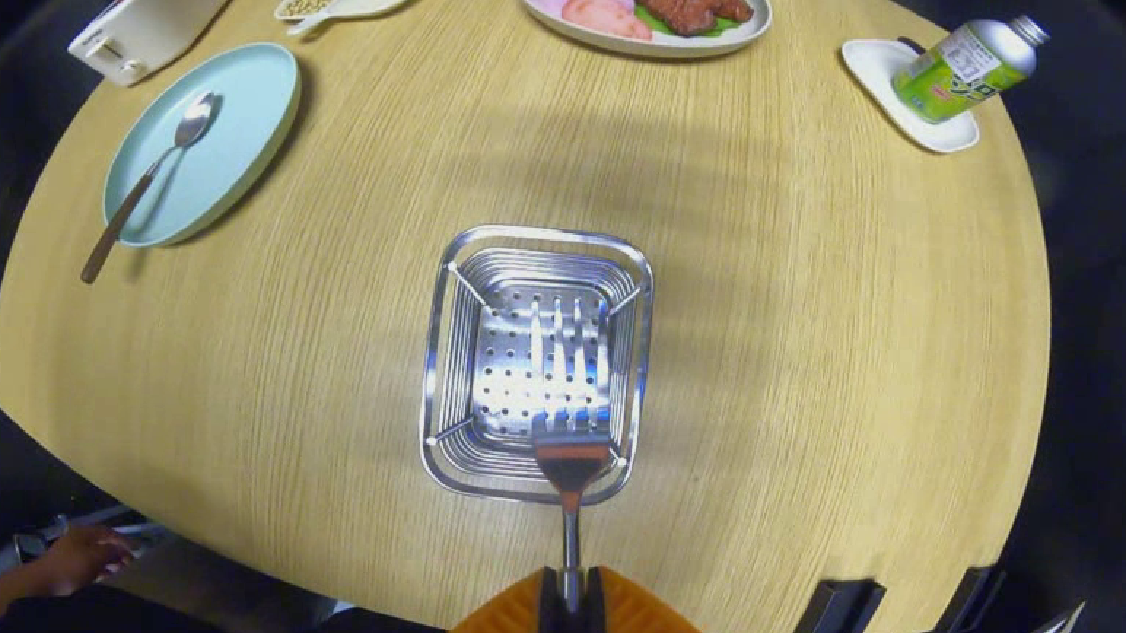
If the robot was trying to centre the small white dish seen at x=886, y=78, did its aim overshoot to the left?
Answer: yes
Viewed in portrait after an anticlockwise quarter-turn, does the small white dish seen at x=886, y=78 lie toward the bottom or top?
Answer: top
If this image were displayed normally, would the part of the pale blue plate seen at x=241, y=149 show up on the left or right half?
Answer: left
